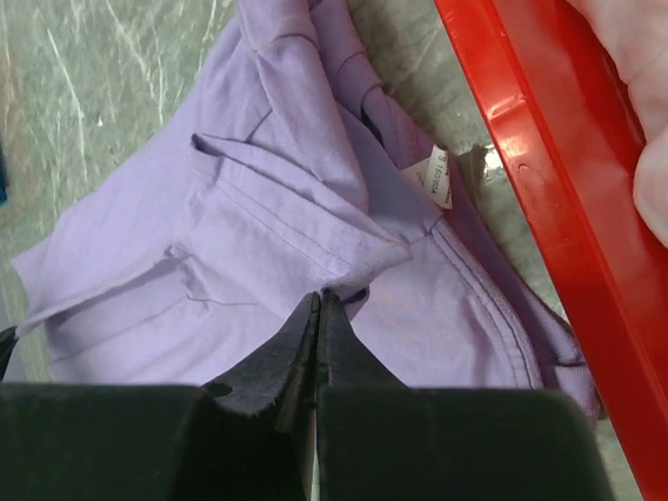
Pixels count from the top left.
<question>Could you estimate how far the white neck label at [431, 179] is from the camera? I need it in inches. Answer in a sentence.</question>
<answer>The white neck label at [431, 179] has a depth from the camera of 8.0 inches.</answer>
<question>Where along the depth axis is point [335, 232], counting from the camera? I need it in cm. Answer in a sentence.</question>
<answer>Along the camera's viewing axis, point [335, 232] is 18.5 centimetres out.</answer>
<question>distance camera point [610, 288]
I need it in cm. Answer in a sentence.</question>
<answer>Seen from the camera, point [610, 288] lies at a depth of 10.7 centimetres.</answer>
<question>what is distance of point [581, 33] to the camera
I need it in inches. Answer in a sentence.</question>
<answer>Point [581, 33] lies at roughly 6.2 inches from the camera.</answer>
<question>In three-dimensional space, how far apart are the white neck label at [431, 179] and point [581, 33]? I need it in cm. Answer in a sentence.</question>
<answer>From the white neck label at [431, 179] to point [581, 33] it is 7.7 centimetres.</answer>
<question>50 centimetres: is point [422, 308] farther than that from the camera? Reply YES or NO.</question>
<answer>NO</answer>
